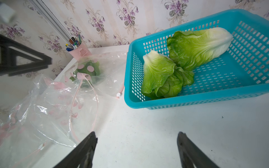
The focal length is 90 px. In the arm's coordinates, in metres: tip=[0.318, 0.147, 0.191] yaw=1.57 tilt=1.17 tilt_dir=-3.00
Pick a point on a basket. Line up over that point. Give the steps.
Basket: pixel (218, 81)
Spot straight below the gripper: (159, 153)
Offset right in the image ≈ 0.197 m
Offset up in the image ≈ 0.161 m
Image right, in the arm's axes = (cos(yaw), sin(yaw)) = (cos(1.57), sin(1.57)) = (0.001, 1.000)
Image up, in the arm's axes = (-sin(yaw), cos(yaw)) = (-1.000, 0.001)
Move = offset right × image right + offset up × image up = 0.197 × (0.001, 1.000) + 0.161 × (-1.000, 0.001) = (-0.161, 0.197) m
Goal = tip + move = (0.318, 0.147) + (-0.161, 0.197) = (0.157, 0.344) m
Distance to move = √((-0.161)² + 0.197²) = 0.254 m
Lined up before moving (within 0.02 m)? 0.254 ≥ 0.02, so no
